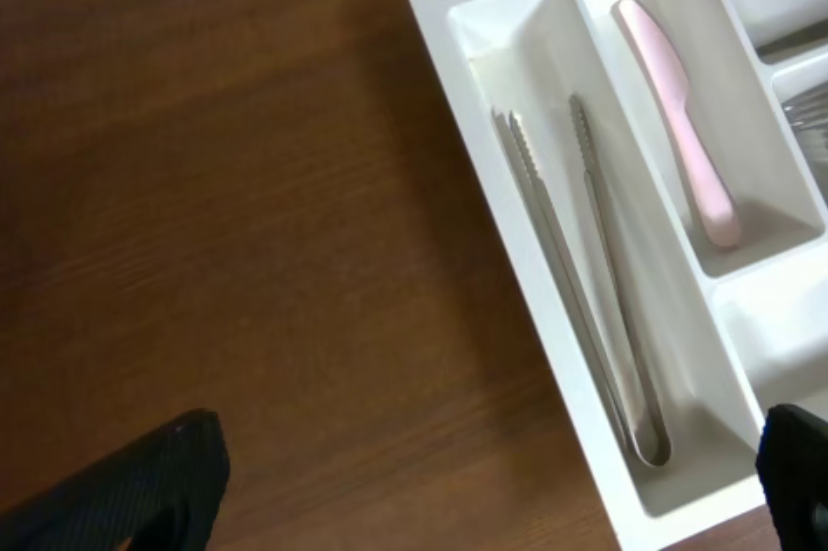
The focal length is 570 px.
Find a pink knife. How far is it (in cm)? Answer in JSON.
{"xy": [659, 61], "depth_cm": 37.1}
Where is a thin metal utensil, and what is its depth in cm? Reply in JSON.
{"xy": [624, 401], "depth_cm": 34.0}
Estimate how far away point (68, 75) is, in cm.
36.5
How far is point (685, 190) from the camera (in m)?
0.363
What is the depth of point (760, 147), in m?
0.339
